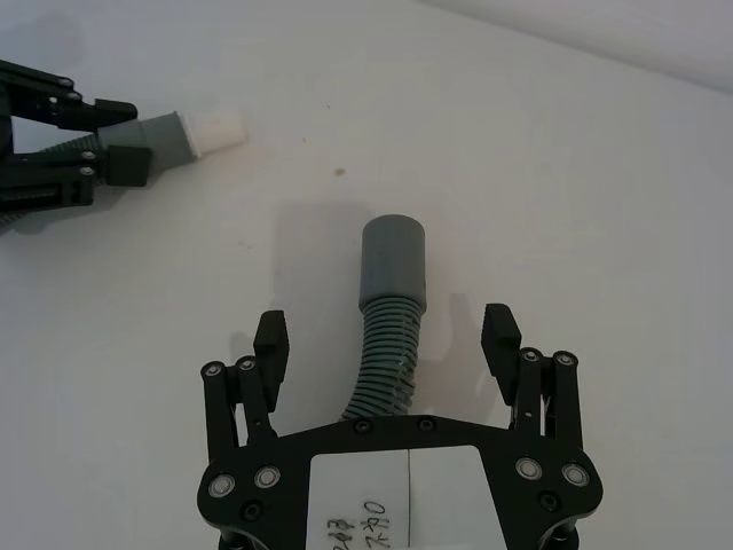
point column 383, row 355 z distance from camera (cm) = 15
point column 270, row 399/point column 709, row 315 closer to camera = point column 270, row 399
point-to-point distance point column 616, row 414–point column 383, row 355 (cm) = 9
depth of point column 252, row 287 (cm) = 18
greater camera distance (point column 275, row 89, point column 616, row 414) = point column 275, row 89
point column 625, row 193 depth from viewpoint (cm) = 21
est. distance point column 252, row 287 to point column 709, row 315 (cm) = 19
